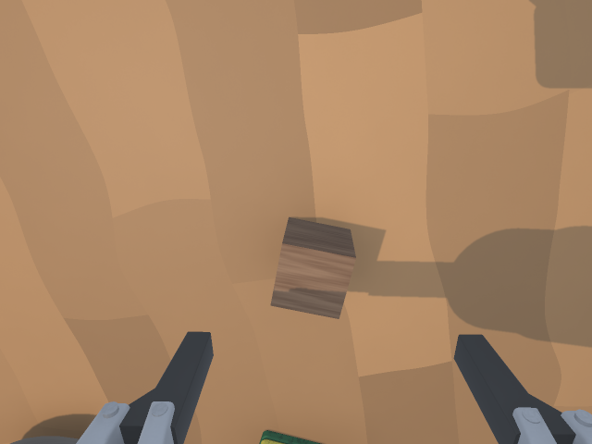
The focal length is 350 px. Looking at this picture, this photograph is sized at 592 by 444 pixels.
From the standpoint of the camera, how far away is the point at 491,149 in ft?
0.567

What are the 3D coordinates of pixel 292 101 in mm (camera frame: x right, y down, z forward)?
(-2, -59, 171)

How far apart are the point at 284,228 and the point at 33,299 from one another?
170 mm

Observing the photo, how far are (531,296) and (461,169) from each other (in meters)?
0.088

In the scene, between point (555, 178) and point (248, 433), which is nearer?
point (555, 178)

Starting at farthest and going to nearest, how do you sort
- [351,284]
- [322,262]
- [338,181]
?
1. [351,284]
2. [338,181]
3. [322,262]

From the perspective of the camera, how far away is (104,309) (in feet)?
0.735

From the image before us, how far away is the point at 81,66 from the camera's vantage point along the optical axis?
0.172 metres

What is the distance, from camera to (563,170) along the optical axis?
0.572ft

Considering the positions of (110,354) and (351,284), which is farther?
(110,354)

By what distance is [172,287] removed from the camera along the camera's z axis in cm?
21.4

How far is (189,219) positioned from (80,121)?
7.4 cm

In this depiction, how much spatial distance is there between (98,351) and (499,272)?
256 mm

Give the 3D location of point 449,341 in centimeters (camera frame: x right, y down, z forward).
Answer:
(9.3, 7.3, 21.5)

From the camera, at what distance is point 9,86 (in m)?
0.178

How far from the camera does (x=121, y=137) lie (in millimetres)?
183

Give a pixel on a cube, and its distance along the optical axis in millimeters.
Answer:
(314, 268), 164 millimeters

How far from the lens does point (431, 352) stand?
0.219 metres
